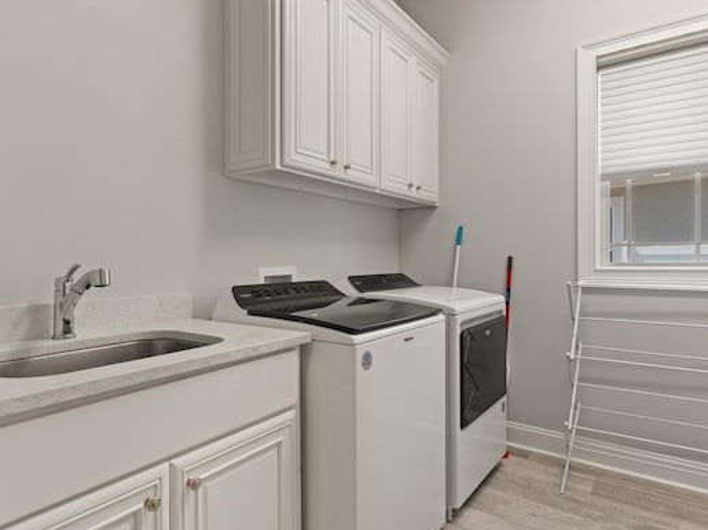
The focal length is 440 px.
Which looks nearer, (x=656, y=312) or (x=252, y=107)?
(x=252, y=107)

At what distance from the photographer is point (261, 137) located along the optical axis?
171 cm

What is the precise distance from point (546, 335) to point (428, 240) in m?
0.91

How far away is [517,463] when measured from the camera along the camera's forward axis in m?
2.40

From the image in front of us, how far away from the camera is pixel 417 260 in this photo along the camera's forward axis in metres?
2.95

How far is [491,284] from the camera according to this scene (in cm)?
265

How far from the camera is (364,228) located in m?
2.70

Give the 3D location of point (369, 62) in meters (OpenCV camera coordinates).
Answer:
(0.07, -1.00, 2.15)

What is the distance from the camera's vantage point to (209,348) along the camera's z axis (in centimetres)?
116

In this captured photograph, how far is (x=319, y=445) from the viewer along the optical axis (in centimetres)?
141

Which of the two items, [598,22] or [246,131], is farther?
[598,22]

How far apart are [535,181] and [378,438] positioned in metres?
1.77

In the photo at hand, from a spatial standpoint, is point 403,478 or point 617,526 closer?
point 403,478

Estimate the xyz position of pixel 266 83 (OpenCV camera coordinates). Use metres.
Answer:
(-0.34, -0.70, 1.69)

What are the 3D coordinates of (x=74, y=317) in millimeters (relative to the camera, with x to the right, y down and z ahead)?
(-882, 167, 1383)

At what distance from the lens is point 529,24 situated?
8.24 ft

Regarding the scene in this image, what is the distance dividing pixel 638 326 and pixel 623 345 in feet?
0.41

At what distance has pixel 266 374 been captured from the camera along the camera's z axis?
1283 millimetres

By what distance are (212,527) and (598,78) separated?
2.68 meters

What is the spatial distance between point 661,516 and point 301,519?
158 centimetres

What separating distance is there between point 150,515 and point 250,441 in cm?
30

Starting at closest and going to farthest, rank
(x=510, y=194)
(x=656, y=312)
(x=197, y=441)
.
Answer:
(x=197, y=441) → (x=656, y=312) → (x=510, y=194)

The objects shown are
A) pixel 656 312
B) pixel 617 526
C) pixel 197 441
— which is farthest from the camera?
pixel 656 312
